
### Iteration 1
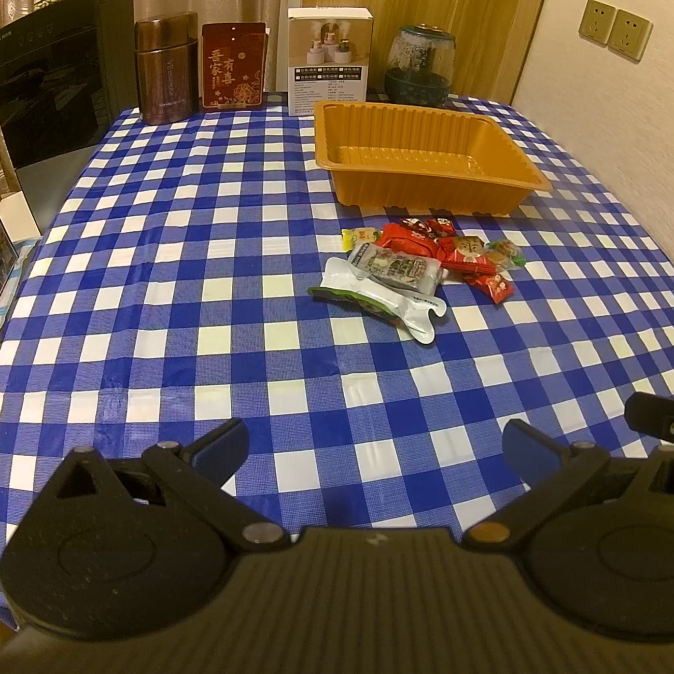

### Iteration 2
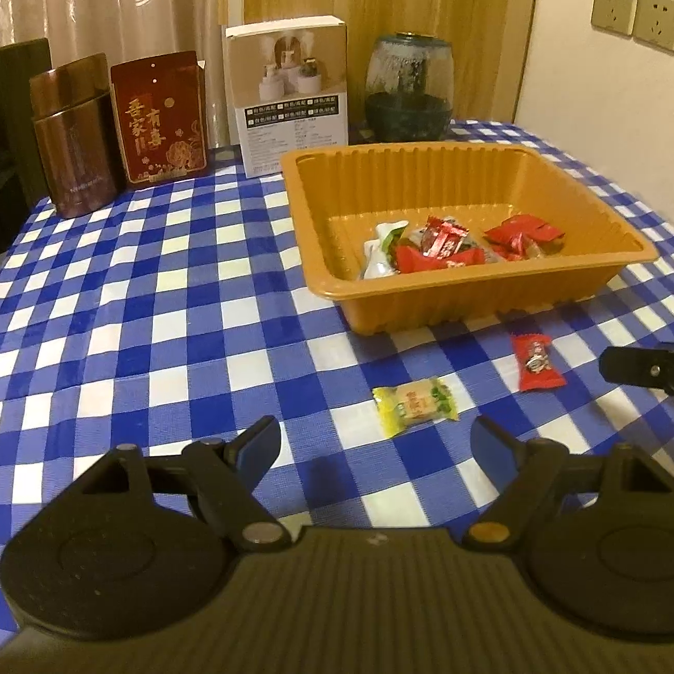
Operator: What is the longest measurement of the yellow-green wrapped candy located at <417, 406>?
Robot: 45 mm
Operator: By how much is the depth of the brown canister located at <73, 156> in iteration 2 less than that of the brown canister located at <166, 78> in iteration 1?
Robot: 146 mm
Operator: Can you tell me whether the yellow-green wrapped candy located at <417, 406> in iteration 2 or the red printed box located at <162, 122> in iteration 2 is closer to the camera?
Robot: The yellow-green wrapped candy
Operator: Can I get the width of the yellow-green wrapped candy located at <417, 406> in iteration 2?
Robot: 25 mm
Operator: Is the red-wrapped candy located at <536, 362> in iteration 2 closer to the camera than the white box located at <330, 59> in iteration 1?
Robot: Yes
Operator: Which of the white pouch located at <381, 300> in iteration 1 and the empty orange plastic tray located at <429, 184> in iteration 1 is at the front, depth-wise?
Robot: The white pouch
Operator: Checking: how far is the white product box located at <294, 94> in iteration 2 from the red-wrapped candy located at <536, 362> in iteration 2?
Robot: 371 mm
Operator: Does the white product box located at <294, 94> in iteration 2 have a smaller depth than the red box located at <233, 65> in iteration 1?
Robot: Yes
